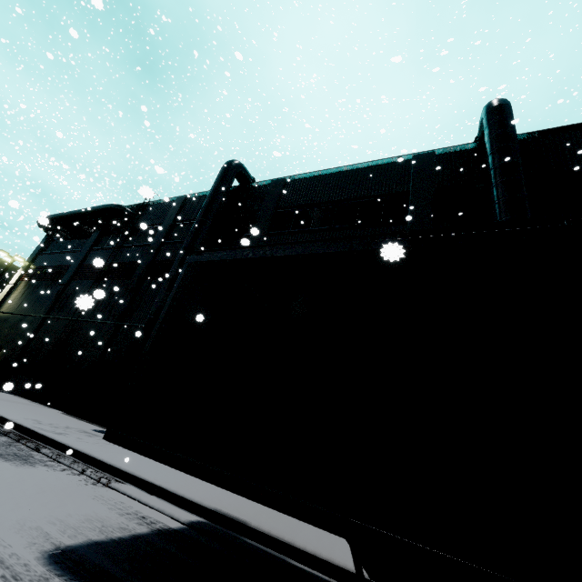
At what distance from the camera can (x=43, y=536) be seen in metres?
3.49

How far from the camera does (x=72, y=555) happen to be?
3262 mm

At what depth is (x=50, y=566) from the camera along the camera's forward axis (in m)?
2.97

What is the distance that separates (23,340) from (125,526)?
2163cm

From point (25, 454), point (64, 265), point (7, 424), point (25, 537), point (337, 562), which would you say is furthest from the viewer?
point (64, 265)

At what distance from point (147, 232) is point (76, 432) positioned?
14818 millimetres

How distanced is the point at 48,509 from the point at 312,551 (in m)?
3.94

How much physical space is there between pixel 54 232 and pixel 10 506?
30867 millimetres

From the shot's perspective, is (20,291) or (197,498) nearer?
(197,498)

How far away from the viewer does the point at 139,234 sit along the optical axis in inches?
839

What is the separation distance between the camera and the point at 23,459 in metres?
6.25

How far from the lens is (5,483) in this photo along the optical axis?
187 inches

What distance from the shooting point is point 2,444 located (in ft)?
23.0

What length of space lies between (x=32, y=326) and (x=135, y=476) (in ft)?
65.6

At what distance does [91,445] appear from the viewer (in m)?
8.18

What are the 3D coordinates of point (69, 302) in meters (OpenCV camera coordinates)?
(-15.28, 0.78, 20.08)

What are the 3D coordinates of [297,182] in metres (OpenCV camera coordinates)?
(0.40, -6.35, 17.00)

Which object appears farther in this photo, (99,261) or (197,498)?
(197,498)

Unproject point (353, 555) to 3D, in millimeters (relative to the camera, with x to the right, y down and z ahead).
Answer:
(467, 1981, 2182)

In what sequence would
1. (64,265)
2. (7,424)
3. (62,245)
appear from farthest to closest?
(62,245), (64,265), (7,424)

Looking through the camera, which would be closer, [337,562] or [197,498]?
[337,562]

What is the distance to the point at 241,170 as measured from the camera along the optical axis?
18.3 m

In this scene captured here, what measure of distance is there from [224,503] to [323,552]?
92.8 inches
